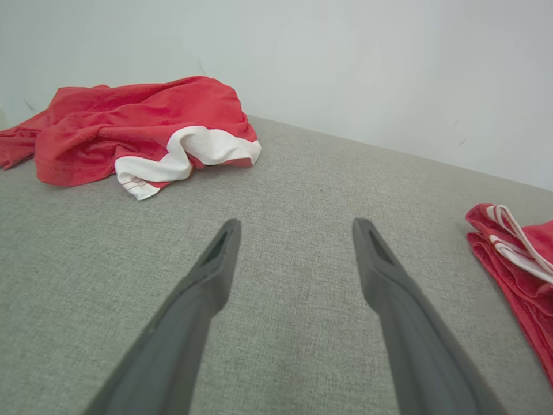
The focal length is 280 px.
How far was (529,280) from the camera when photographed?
0.614 feet

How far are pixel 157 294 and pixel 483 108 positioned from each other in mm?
617

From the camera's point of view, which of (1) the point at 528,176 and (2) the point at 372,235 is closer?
(2) the point at 372,235

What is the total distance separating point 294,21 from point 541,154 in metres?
0.554

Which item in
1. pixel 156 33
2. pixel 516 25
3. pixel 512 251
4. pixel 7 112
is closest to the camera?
pixel 512 251

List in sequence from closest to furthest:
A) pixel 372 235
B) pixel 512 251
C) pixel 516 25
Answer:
pixel 372 235, pixel 512 251, pixel 516 25

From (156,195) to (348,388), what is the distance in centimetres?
19.0

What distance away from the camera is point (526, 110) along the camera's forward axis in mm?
489

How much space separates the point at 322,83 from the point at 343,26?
0.334 ft

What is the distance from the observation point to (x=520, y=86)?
0.471m

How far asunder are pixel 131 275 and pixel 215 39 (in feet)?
1.643

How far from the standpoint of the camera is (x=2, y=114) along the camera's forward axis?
2.261ft

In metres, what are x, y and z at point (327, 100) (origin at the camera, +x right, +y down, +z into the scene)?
(0.099, -0.211, 0.546)

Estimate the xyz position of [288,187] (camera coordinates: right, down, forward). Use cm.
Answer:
(1.0, -1.8, 26.0)

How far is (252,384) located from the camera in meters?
0.142

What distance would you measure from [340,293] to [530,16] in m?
0.581

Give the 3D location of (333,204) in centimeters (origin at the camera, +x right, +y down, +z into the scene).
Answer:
(5.0, -0.2, 24.9)

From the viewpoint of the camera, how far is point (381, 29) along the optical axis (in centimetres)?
46.7

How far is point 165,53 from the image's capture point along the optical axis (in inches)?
21.79

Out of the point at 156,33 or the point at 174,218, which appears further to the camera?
the point at 156,33

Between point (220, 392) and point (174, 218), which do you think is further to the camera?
point (174, 218)

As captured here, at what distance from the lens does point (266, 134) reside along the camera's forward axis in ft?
1.191

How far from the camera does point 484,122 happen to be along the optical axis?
1.687 feet
